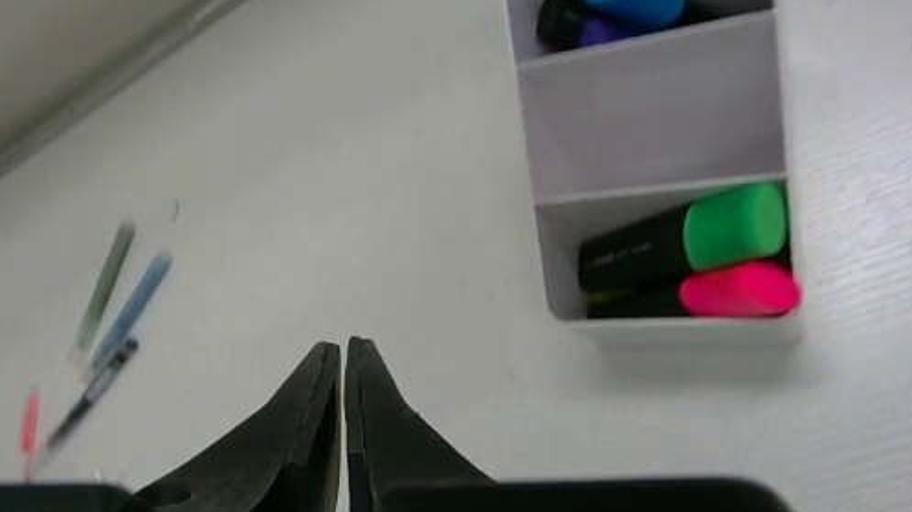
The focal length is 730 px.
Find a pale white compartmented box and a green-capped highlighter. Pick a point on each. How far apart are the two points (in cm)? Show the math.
Pale white compartmented box: at (650, 123), depth ≈ 32.1 cm
Green-capped highlighter: at (731, 228), depth ≈ 25.3 cm
Difference across the image ≈ 5.0 cm
Depth difference = 32.1 - 25.3 = 6.8 cm
Total distance = sqrt(difference across the image^2 + depth difference^2) = sqrt(5.0^2 + 6.8^2) = 8.4 cm
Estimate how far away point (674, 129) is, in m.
0.326
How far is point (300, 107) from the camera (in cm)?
50.6
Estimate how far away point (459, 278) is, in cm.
40.9
